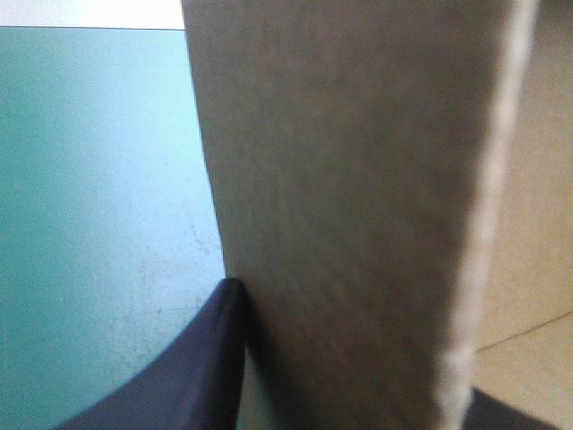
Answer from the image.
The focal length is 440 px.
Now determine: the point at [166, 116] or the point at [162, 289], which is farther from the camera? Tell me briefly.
The more distant is the point at [166, 116].

